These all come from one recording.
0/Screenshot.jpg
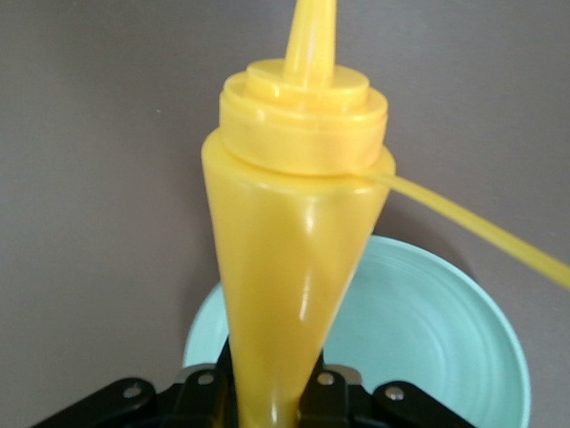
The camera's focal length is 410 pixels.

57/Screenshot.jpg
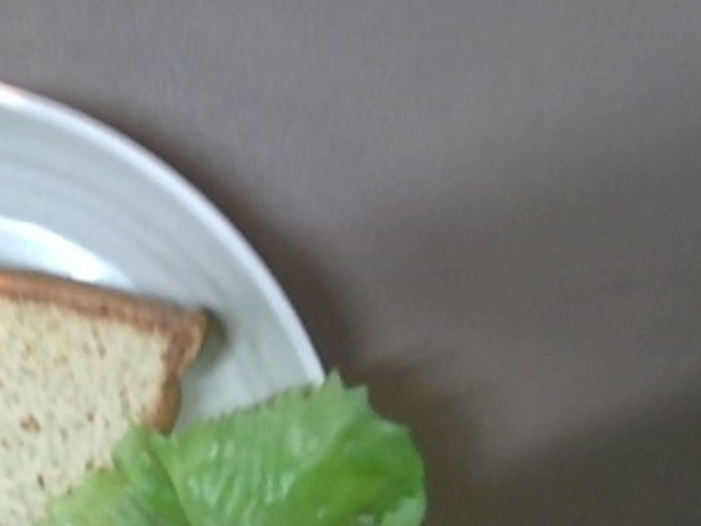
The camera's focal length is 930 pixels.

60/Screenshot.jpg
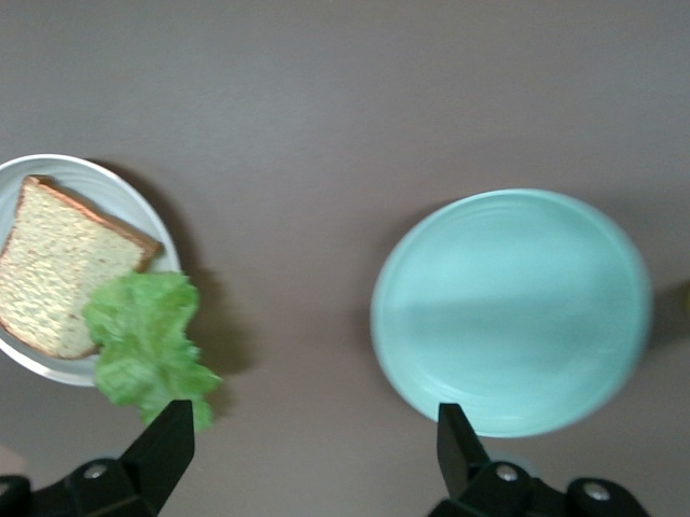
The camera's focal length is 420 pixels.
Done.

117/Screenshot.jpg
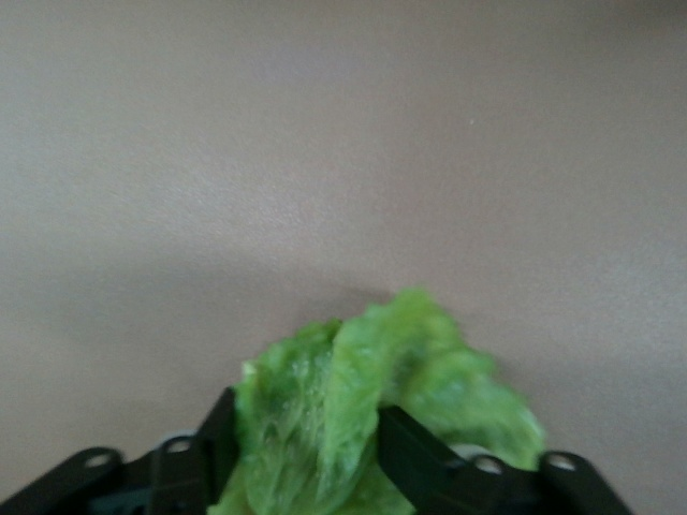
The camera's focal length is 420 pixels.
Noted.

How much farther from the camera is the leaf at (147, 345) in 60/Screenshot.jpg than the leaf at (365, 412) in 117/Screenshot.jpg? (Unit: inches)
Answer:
9 inches.
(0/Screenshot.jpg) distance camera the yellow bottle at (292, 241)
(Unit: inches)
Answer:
4 inches.
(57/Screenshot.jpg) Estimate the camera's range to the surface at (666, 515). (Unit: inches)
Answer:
9 inches.
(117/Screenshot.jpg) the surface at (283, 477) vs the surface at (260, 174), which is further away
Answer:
The surface at (260, 174).
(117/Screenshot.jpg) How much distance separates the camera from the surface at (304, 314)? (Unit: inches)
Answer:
6 inches.
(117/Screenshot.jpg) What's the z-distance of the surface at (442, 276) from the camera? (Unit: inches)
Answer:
6 inches.
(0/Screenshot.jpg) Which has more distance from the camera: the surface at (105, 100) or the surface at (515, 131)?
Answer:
The surface at (105, 100).
